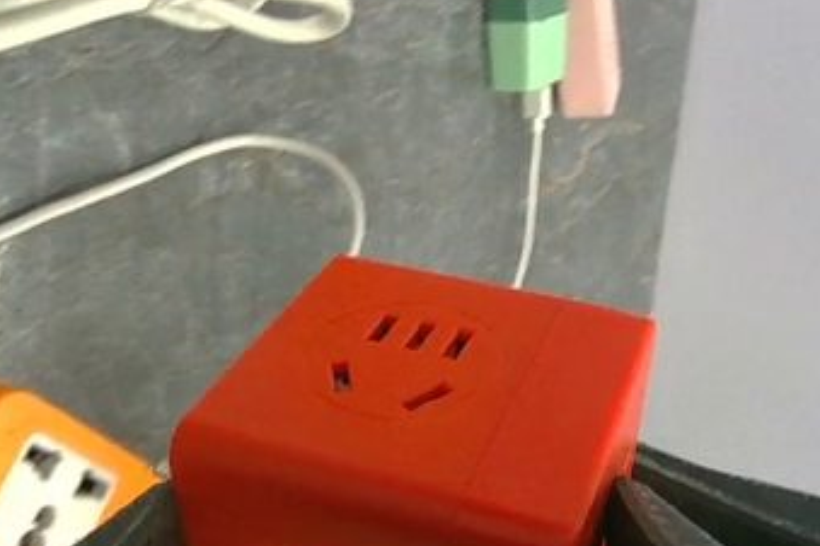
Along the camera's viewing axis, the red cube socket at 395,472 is 125 millimeters out.
